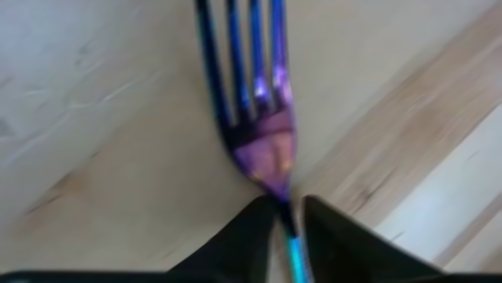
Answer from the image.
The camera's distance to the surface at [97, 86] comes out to 8 centimetres.
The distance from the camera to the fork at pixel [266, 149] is 9 centimetres.
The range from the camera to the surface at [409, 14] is 9 centimetres.
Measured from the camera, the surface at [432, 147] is 10 centimetres away.
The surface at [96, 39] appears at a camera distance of 8 centimetres.
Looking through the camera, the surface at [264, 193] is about 10 centimetres away.
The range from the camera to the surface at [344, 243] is 7 centimetres.
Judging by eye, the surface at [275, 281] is 10 centimetres from the camera.
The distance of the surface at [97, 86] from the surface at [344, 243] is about 7 centimetres.
